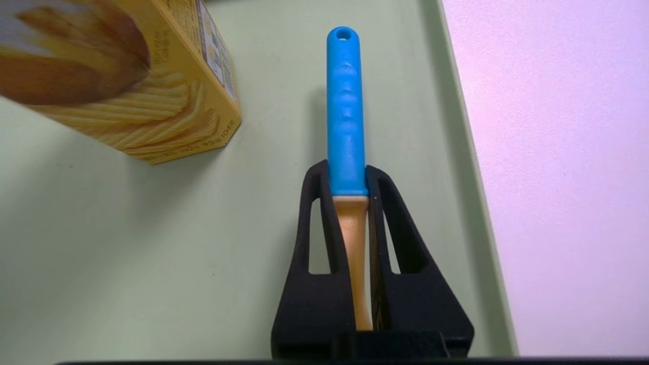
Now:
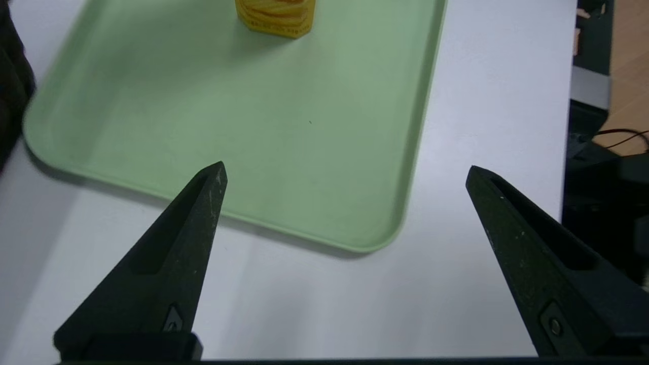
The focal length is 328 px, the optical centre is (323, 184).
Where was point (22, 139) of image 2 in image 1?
out of view
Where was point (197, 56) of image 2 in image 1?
[92, 244]
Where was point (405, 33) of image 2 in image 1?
[389, 51]
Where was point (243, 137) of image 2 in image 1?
[206, 351]
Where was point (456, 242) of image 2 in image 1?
out of view
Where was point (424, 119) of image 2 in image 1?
[482, 186]
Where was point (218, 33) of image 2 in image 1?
[109, 192]
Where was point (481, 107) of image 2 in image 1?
[563, 114]
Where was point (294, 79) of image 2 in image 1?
[248, 214]
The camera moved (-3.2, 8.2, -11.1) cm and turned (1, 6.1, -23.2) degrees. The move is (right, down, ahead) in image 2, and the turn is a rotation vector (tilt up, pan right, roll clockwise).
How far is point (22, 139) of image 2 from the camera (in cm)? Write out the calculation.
Match in image 1: out of view, so can't triangulate
Depth ≈ 22.4 cm
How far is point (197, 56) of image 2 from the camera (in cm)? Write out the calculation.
Match in image 1: (92, 244)
Lens distortion: small
Without the rotation = (92, 244) rotated by (-1, -6.1, 23.2) degrees = (29, 143)
Parallax in x = 29 - 197 = -168 px
Pixels from centre = 29 - 323 = -294 px
Depth = (focal length * move right - pixels from centre * move ahead) / parallax = (328 * (-3.2) - (-294) * (-11.1)) / (-168) = (-1049.6 - 3263.4) / (-168) = -4313 / (-168) = 25.7 cm
